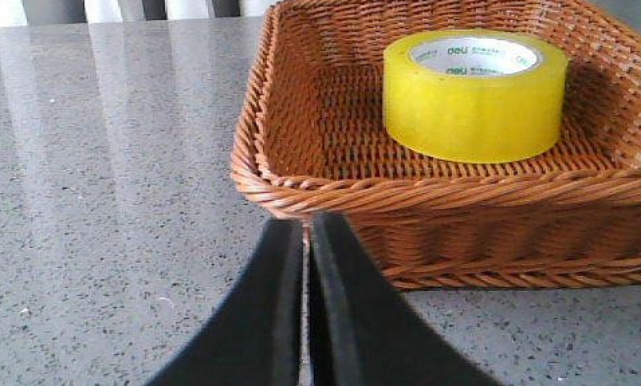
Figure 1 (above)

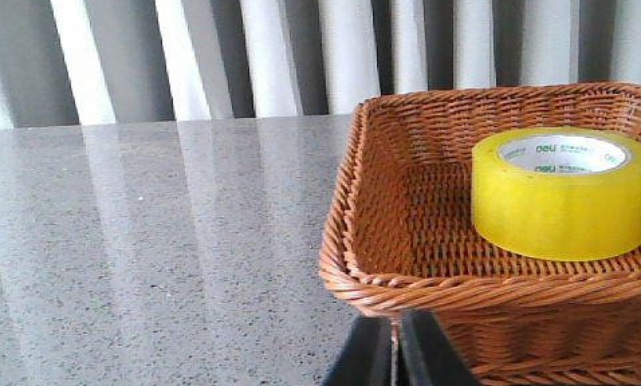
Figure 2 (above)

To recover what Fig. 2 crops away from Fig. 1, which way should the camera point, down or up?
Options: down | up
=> down
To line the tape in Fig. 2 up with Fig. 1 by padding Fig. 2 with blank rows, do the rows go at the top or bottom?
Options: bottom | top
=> bottom
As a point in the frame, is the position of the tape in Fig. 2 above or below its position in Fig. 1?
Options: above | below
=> below
